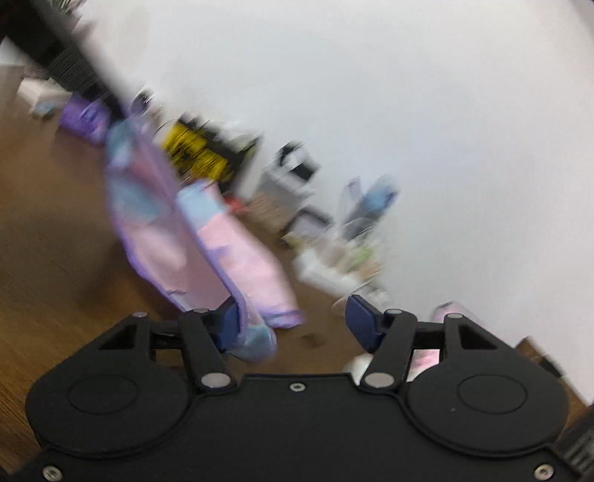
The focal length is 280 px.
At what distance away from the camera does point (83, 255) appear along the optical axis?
0.704 ft

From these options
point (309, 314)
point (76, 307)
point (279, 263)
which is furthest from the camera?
point (279, 263)

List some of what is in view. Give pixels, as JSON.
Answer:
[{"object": "garment", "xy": [207, 244]}]

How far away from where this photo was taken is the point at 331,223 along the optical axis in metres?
0.694

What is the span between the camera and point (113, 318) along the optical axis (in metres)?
0.184

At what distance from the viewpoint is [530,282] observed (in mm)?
778

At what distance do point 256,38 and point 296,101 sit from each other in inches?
7.93

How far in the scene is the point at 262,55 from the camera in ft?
1.837

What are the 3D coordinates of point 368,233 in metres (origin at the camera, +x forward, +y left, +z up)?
(0.662, -0.162, 0.021)

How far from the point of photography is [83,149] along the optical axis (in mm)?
392

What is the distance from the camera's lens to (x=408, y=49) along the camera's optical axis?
21.63 inches

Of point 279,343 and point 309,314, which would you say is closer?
point 279,343

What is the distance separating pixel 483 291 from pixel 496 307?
0.119 meters

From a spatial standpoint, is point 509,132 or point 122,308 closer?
point 122,308

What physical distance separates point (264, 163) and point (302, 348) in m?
0.461

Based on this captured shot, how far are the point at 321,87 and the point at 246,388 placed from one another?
26.40 inches

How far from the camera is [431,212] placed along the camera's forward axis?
686mm

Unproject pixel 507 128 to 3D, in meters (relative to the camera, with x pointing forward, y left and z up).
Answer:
(0.608, -0.615, 0.337)
